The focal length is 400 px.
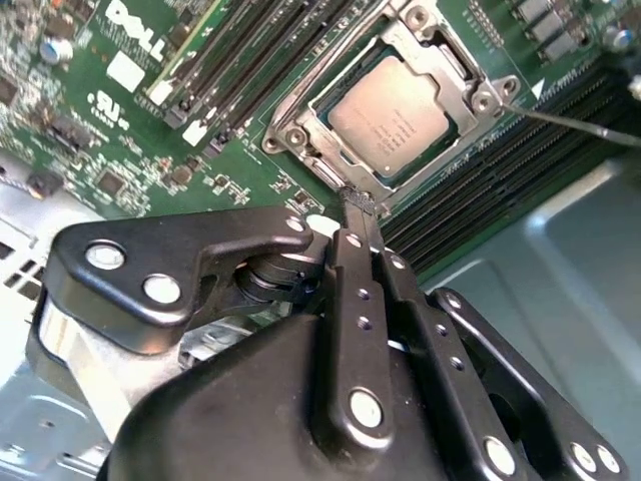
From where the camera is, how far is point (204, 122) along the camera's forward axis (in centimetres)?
16.8

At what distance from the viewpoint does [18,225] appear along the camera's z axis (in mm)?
231

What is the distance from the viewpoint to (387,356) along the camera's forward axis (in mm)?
78

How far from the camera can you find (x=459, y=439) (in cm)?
6.7

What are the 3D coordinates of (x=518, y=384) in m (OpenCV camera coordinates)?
(0.049, 0.036, 0.096)

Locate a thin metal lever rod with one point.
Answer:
[576, 126]

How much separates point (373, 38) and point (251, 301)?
11.6 centimetres

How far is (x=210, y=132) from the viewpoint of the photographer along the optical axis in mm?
172

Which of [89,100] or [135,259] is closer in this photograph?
[135,259]

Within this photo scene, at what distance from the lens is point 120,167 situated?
7.69 inches

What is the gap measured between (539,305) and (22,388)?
0.221m

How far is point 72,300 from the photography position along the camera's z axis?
67 mm

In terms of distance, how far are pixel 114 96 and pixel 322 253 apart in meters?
0.129

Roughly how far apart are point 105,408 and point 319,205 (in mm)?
152

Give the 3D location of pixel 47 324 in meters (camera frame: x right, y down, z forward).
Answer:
(-0.051, 0.016, 0.074)

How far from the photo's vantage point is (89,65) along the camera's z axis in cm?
16.9

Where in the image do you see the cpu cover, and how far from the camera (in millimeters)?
[438,62], 160 millimeters

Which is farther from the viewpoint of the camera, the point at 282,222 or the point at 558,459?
the point at 282,222

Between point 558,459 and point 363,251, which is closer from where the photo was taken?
point 558,459
